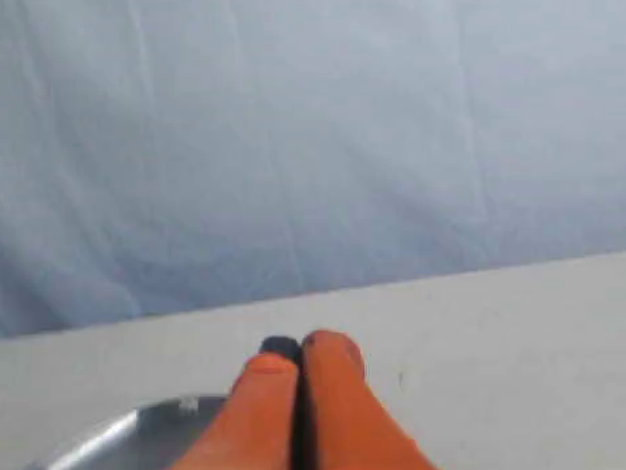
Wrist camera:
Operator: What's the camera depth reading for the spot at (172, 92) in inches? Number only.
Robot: 32.1
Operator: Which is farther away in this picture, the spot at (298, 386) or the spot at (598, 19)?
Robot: spot at (598, 19)
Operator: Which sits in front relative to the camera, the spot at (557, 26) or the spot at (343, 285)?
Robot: spot at (557, 26)
